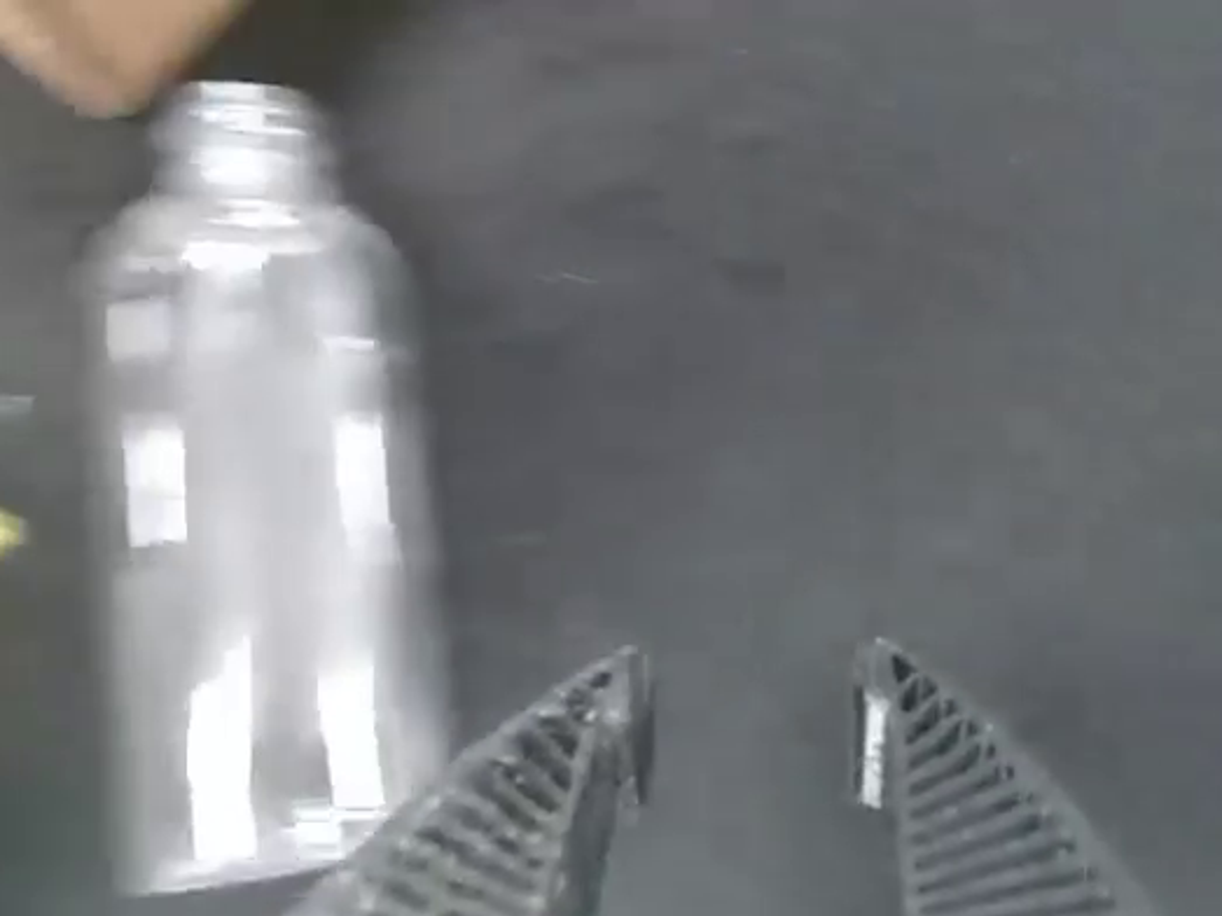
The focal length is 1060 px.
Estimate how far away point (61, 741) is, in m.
0.17
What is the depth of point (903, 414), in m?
0.19
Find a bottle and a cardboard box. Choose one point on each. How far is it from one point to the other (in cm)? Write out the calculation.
Bottle: at (272, 648), depth ≈ 16.8 cm
Cardboard box: at (101, 52), depth ≈ 16.8 cm
Difference across the image ≈ 9.8 cm
Depth difference = 16.8 - 16.8 = 0.0 cm
Total distance = sqrt(difference across the image^2 + depth difference^2) = sqrt(9.8^2 + 0.0^2) = 9.8 cm
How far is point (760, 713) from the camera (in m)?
0.18
